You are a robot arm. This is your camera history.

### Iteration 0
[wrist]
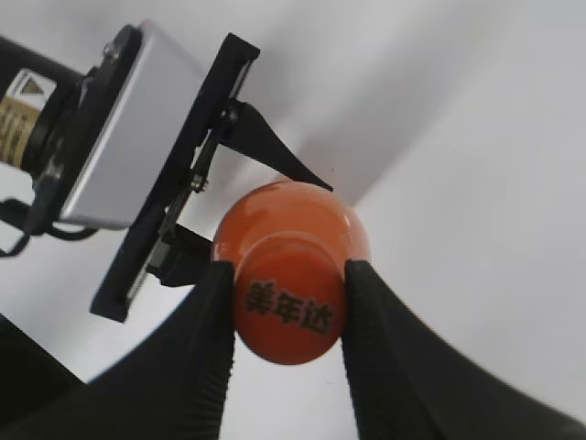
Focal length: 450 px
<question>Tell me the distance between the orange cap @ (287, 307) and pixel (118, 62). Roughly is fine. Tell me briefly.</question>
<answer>approx 0.10 meters</answer>
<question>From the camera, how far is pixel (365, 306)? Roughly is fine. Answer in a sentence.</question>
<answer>The camera is 0.09 meters from pixel (365, 306).</answer>
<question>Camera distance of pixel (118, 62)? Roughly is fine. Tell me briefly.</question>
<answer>About 0.15 meters.</answer>
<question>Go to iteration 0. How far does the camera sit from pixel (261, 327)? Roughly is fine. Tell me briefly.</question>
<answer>About 0.11 meters from the camera.</answer>

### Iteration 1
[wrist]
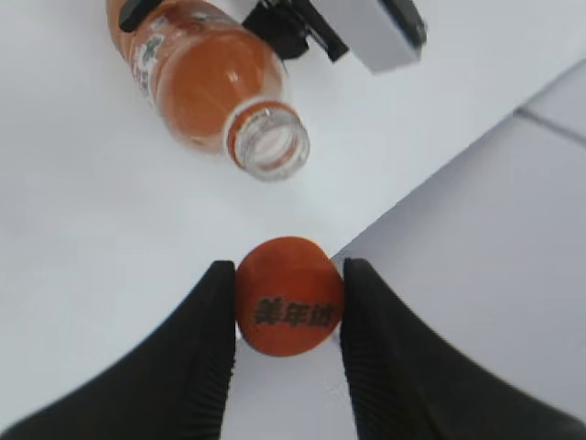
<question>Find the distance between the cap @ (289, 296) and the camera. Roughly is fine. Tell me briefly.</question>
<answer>0.11 meters or so.</answer>
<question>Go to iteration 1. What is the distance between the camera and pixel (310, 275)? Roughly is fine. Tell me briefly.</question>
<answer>Roughly 0.11 meters.</answer>
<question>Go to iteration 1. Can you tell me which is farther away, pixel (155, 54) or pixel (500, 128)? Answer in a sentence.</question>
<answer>The farther one is pixel (500, 128).</answer>
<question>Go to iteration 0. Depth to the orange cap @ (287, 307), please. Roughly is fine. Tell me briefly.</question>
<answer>Depth: 0.11 meters.</answer>
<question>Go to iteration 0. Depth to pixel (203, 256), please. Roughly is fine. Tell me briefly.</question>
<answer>Roughly 0.24 meters from the viewpoint.</answer>
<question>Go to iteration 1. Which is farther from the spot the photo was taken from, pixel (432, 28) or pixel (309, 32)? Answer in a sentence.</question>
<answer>Pixel (432, 28) is the more distant one.</answer>
